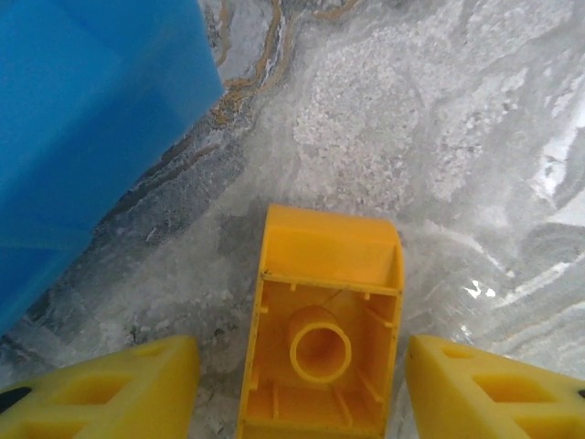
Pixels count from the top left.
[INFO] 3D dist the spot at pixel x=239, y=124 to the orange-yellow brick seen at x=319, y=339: 6 cm
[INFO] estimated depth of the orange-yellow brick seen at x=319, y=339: 9 cm
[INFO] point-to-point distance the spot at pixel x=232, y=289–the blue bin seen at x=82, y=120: 6 cm
